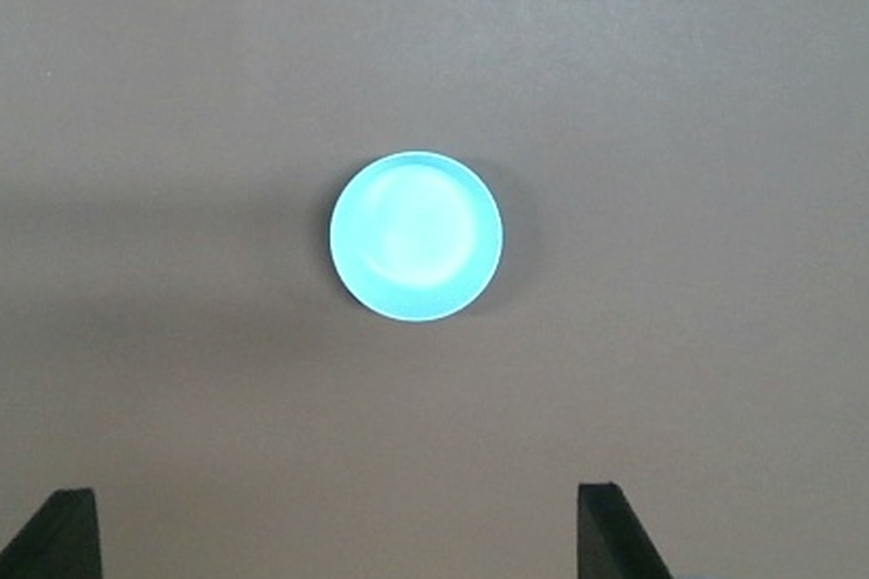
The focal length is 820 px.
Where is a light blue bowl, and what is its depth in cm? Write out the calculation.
Location: (417, 232)
Edge pixels: (331, 236), (501, 236)
Apparent span = 501 - 331 = 170 px
Physical span ≈ 12.3 cm
Distance from the camera = focal length × physical span / apparent span = 820 × 12.3 / 170 = 59.3 cm
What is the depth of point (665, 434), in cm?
63.6
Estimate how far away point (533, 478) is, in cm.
64.4
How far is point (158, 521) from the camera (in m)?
0.653
